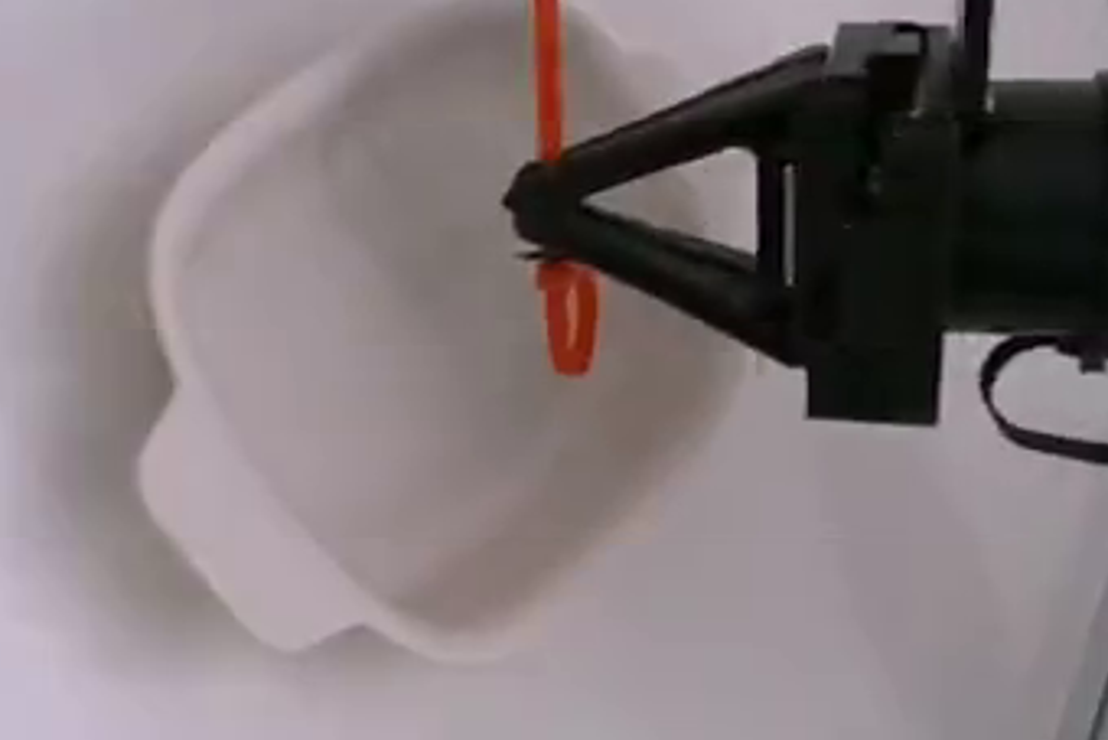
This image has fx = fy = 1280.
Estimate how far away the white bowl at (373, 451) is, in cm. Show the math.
Real span ≈ 14.2 cm
Edge pixels: (250, 112), (550, 604)
Span in the image = √((550 − 250)² + (604 − 112)²) = 576 px
Depth = focal length × real span / span in the image = 1280 × 14.2 / 576 = 31.6 cm
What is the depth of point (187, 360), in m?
0.269
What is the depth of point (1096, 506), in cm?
66.1
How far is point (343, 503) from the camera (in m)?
0.335
